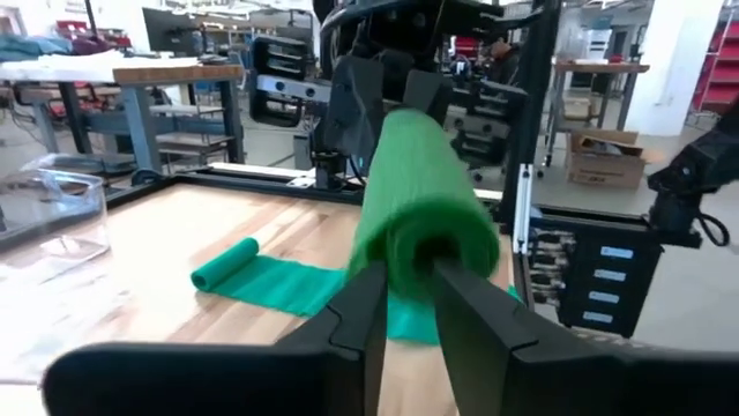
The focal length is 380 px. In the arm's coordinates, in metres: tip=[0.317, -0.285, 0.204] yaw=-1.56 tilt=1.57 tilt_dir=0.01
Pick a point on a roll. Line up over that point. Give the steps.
Roll: at (416, 184)
Where the gripper would land: (406, 276)
Offset right in the image: about 0.002 m
Offset up in the image: about 0.013 m
Image right, in the arm's axes = (cos(yaw), sin(yaw)) = (cos(-1.56), sin(-1.56)) = (0.011, -1.000)
Image up, in the arm's axes = (-sin(yaw), cos(yaw)) = (1.000, 0.011)
Move = offset right * image right + offset up * image up = 0.002 * (0.011, -1.000) + 0.013 * (1.000, 0.011) = (0.013, -0.002) m
Target = tip + move = (0.317, -0.285) + (0.013, -0.002) = (0.330, -0.287) m
Distance to move = sqrt(0.013^2 + (-0.002)^2) = 0.013 m
Already lined up (within 0.02 m)? 0.013 < 0.02, so yes
